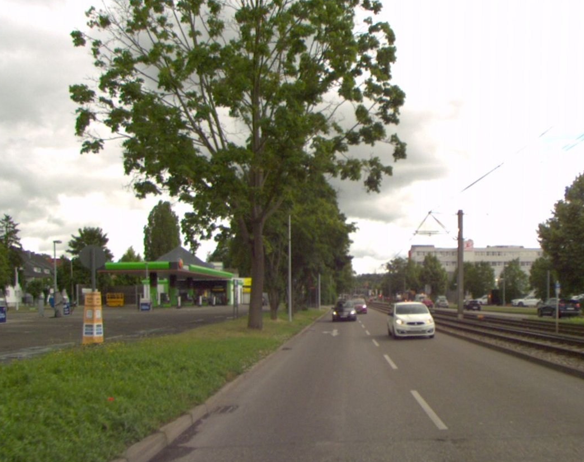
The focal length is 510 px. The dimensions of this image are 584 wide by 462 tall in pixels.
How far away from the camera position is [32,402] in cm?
618

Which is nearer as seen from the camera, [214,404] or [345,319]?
[214,404]

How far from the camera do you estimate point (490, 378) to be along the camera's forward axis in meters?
10.1

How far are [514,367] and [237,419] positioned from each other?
7.31 m

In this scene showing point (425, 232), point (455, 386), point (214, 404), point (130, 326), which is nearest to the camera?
point (214, 404)

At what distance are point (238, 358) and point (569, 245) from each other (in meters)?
34.8

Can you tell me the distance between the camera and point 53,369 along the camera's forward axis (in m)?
8.38

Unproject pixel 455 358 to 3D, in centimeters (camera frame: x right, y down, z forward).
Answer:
(472, 362, 1376)

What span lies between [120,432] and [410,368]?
8.48 meters

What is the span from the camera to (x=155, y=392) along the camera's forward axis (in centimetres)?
738

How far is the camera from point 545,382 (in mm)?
9260

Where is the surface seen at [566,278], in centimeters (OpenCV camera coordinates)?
(2345, 395, 4081)

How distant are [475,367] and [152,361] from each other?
7465mm

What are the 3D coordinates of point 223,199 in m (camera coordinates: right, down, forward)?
(-2.23, -0.97, 18.29)

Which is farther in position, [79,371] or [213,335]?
[213,335]

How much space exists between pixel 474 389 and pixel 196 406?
5.18m

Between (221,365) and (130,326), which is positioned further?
(130,326)

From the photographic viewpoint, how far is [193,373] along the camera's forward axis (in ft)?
29.8

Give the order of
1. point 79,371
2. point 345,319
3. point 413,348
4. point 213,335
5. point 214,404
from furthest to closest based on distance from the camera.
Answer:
1. point 345,319
2. point 213,335
3. point 413,348
4. point 79,371
5. point 214,404

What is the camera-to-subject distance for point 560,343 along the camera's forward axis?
15.3 metres

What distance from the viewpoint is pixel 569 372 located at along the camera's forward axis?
32.2ft

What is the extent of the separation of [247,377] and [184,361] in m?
1.42

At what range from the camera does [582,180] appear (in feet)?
133
